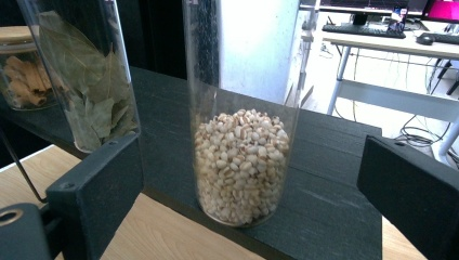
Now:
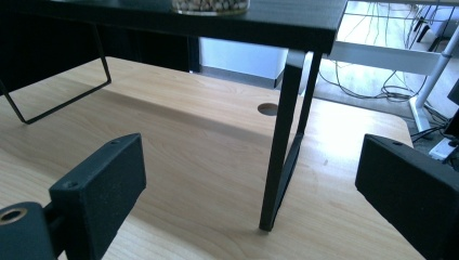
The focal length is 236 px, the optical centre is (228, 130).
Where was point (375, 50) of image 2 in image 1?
[394, 93]
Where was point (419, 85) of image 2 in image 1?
[442, 129]
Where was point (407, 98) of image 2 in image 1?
[429, 142]
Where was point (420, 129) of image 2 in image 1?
hidden
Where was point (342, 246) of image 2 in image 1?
out of view
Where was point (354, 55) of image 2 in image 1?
[372, 97]
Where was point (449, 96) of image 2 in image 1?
out of view
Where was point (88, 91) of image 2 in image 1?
hidden
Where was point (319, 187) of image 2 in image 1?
out of view
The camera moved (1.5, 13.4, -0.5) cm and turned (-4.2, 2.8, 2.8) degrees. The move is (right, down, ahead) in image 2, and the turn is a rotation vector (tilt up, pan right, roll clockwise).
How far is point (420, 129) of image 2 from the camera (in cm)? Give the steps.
In image 1: hidden, so can't triangulate
Depth by eye ≈ 142.2 cm
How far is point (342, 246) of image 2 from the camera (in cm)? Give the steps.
In image 1: out of view, so can't triangulate
Depth by eye ≈ 25.2 cm
